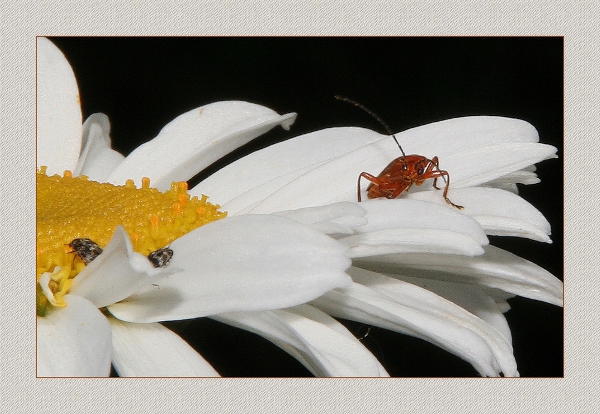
[request] The length of the overlapping petal near (350, 158) is what?
[reply] It comes to about 3.2 centimeters.
[request] Between the yellow pollen disc near (101, 221) and the curled petal near (240, 270), how far is it?
[reply] Approximately 1.9 centimeters.
[request] Camera-to-red soldier beetle near (401, 170) range?
[reply] Somewhere near 9.0 centimeters.
[request] Who's closer to the camera, the overlapping petal near (350, 158) or the curled petal near (240, 270)?
[reply] The curled petal.
[request] What's the camera's distance to the yellow pollen disc near (101, 221)?
[reply] Around 8.5 centimeters.
